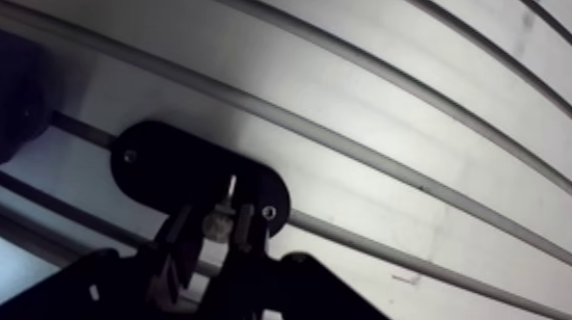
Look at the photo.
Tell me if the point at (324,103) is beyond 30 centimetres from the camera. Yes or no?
no
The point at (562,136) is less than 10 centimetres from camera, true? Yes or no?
no
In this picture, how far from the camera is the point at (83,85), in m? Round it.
approximately 0.20 metres
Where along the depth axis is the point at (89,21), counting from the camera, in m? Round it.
approximately 0.20 metres
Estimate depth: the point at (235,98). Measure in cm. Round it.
approximately 22 centimetres
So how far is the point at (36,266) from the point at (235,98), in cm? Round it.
approximately 16 centimetres
